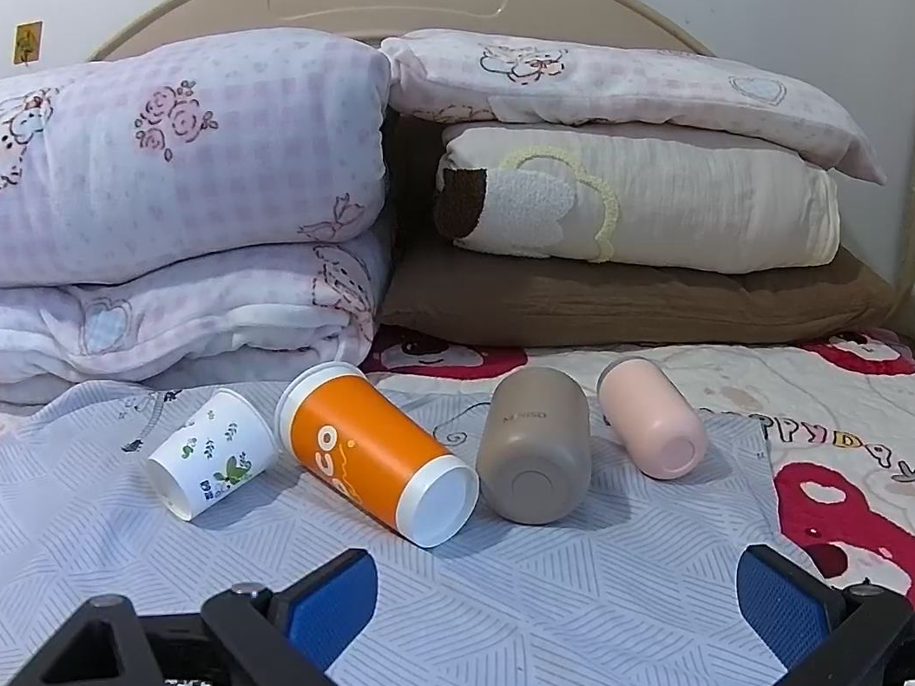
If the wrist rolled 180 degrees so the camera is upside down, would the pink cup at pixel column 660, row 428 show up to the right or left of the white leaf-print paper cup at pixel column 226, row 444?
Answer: left
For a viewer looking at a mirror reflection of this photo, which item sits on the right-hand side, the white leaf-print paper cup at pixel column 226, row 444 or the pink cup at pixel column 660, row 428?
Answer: the white leaf-print paper cup
